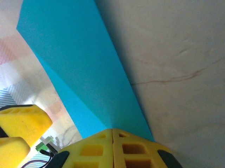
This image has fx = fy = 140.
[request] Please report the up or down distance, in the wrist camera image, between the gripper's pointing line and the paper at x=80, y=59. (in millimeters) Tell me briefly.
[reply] That's 52 mm up, gripper frame.
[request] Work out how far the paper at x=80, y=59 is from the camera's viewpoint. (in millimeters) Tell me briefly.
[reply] It's roughly 74 mm from the lens.
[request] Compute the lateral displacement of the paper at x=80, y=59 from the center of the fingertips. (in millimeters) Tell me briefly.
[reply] It comes to 17 mm left.
